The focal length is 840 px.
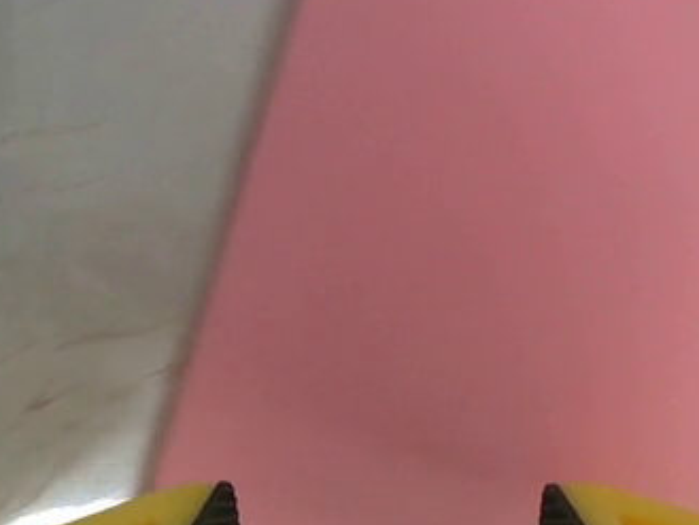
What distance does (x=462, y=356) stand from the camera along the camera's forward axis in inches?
5.16

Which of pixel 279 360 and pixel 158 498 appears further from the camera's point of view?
pixel 279 360

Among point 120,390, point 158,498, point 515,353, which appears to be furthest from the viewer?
point 515,353

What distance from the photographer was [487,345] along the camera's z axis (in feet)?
0.436

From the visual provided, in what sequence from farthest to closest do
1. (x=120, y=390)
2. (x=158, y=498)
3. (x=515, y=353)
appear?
(x=515, y=353), (x=120, y=390), (x=158, y=498)

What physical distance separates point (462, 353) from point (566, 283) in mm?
22

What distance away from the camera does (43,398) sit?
10.3 cm

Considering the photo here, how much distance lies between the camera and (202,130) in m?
0.105

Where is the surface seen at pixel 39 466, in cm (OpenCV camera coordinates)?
(-3.8, 2.5, 10.5)

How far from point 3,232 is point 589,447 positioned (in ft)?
0.334

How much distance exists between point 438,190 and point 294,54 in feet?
0.099

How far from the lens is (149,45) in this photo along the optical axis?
0.328 feet

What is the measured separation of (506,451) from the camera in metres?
0.139

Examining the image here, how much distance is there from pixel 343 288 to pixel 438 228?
1.7cm

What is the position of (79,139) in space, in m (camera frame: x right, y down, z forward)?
(-0.032, -0.015, 0.099)

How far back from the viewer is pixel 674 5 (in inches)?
5.33

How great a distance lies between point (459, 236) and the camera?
12.7 centimetres

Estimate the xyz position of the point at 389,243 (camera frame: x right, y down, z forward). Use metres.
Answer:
(0.006, -0.003, 0.122)

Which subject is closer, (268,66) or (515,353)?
(268,66)

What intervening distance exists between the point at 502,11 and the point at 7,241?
0.249ft

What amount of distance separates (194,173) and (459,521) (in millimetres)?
73

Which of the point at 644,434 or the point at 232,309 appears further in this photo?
the point at 644,434

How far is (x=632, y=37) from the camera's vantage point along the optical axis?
13.3cm
